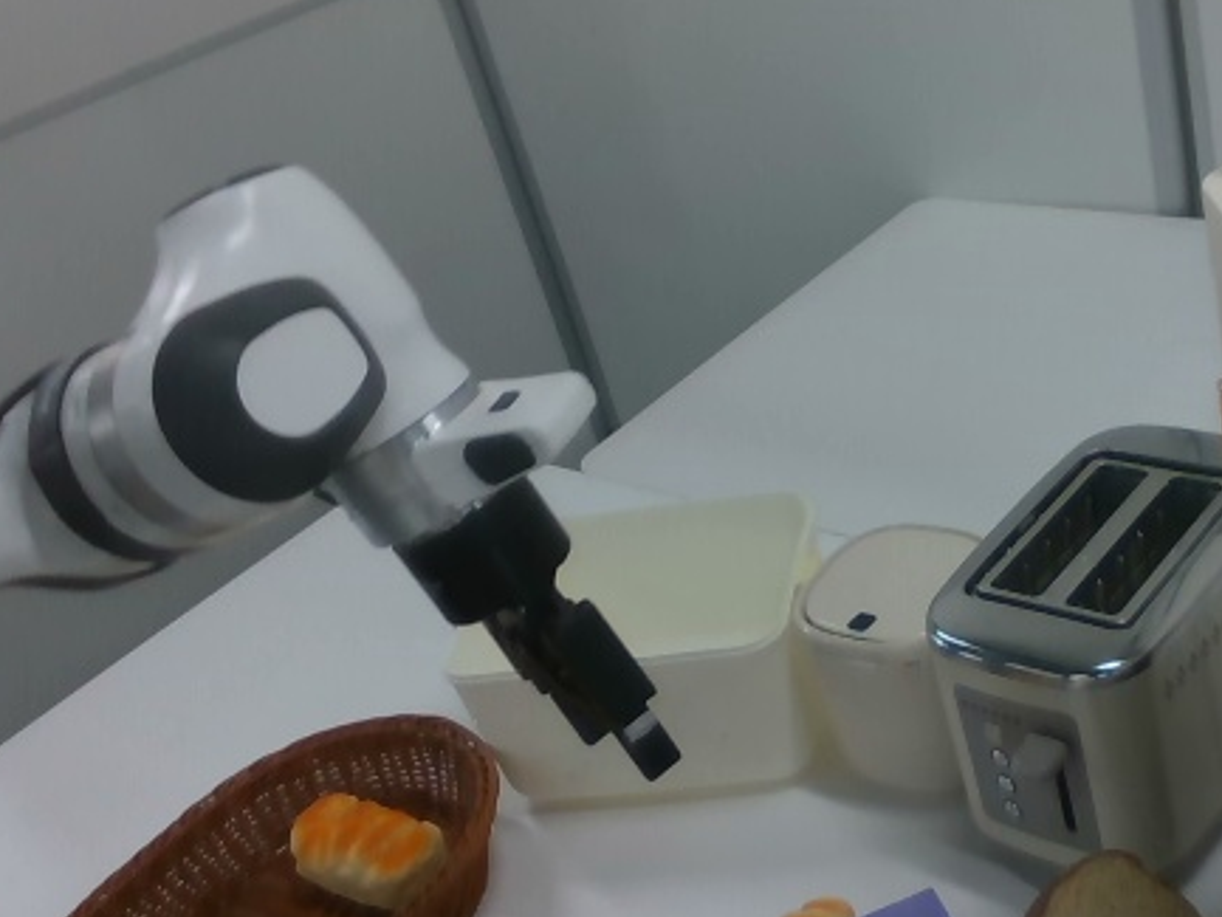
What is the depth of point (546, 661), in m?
0.86
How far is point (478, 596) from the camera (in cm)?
83.4
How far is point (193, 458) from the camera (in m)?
0.70
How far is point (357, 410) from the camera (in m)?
0.75
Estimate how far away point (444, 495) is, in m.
0.81
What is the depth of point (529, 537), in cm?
84.0
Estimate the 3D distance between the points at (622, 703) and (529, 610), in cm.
6.5
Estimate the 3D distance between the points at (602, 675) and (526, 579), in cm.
6.2
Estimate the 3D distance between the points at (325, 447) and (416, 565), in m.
0.11
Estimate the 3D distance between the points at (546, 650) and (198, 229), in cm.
25.4
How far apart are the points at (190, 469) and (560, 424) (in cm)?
16.9
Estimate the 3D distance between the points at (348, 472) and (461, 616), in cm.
9.1
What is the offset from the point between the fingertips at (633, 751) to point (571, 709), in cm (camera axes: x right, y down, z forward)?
-3.8, -2.0, 2.7
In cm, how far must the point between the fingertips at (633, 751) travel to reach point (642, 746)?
6.1
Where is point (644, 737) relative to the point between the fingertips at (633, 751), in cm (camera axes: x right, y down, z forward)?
1.4, -1.5, -5.9
